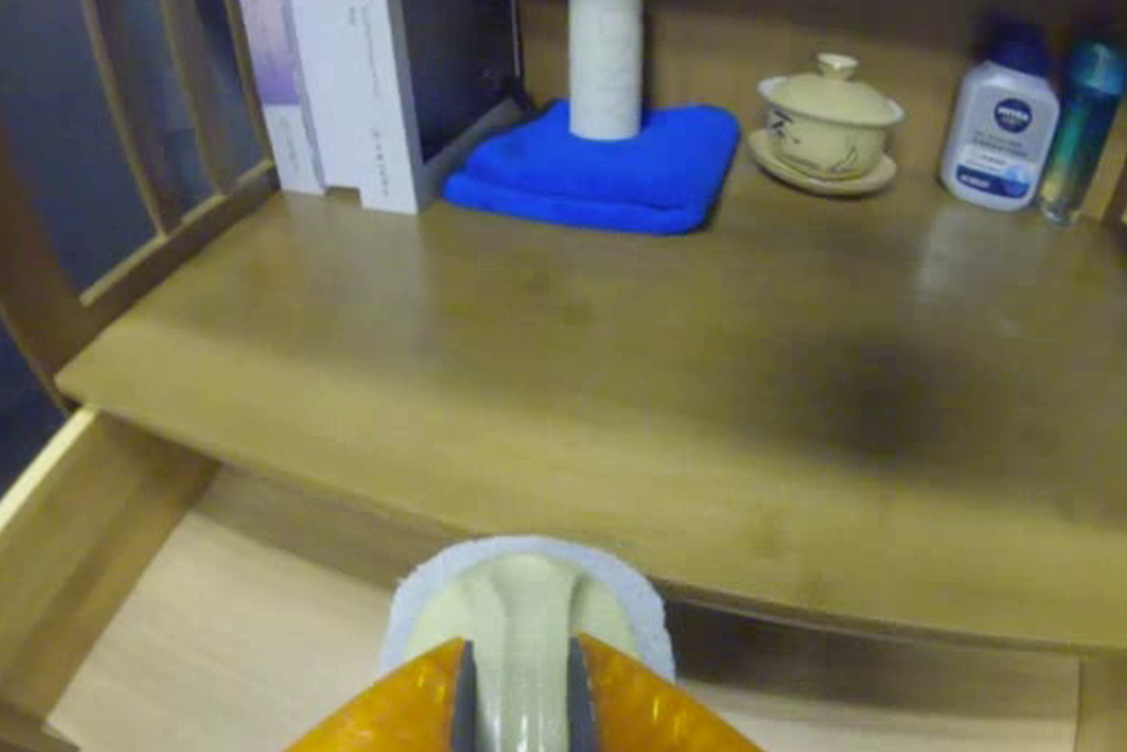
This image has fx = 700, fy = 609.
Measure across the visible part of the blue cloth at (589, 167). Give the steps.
Actual span ≈ 14.5 cm
Edge pixels: (461, 166), (727, 170)
Span in the image = √((727 − 461)² + (170 − 166)²) = 266 px
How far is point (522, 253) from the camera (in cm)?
33.3
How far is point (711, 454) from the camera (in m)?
0.229
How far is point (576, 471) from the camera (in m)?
0.227
